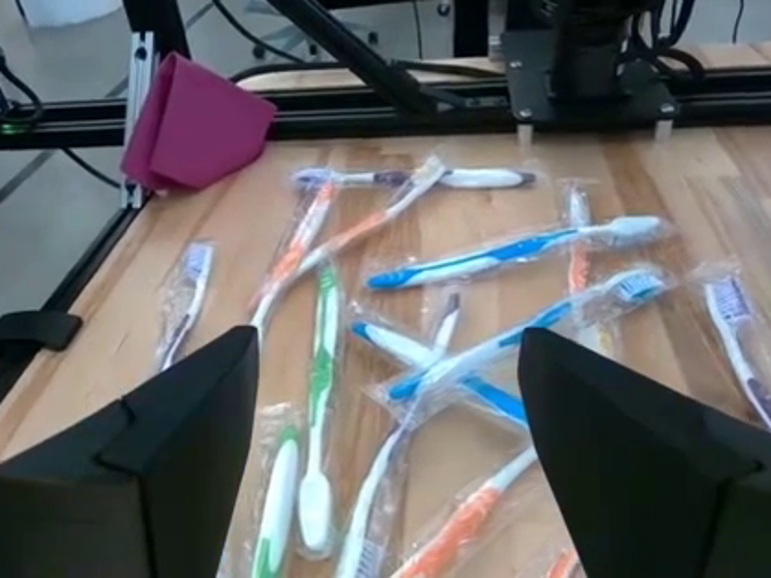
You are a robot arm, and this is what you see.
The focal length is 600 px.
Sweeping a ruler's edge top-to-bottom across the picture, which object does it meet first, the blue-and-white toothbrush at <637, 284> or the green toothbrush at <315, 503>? the blue-and-white toothbrush
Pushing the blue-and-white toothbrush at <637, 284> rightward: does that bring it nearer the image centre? no
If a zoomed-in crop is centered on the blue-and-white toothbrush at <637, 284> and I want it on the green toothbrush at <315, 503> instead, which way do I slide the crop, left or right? left
